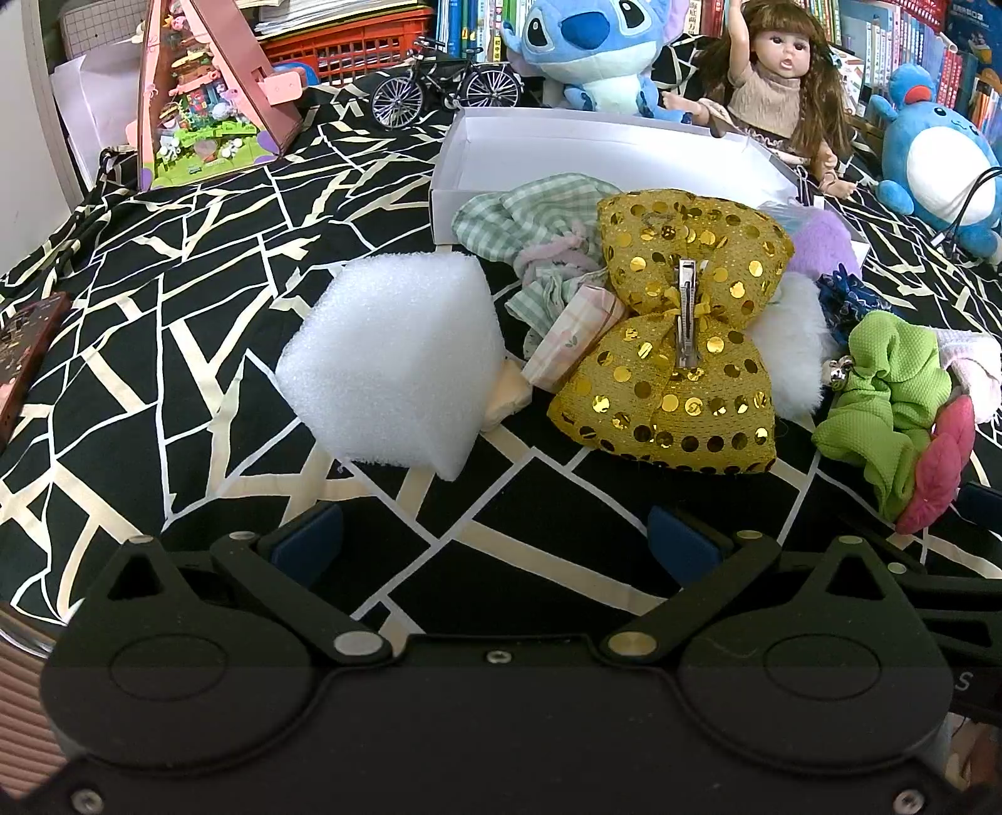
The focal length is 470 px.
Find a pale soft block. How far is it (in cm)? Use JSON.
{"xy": [391, 369], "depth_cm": 12.9}
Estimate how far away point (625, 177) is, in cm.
34.4
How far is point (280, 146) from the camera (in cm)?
39.8
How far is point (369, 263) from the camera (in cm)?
16.4
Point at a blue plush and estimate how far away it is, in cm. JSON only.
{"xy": [596, 52], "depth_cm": 35.8}
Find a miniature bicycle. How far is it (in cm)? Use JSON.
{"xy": [398, 100], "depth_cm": 43.9}
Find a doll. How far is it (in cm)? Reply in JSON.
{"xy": [774, 74], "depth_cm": 37.2}
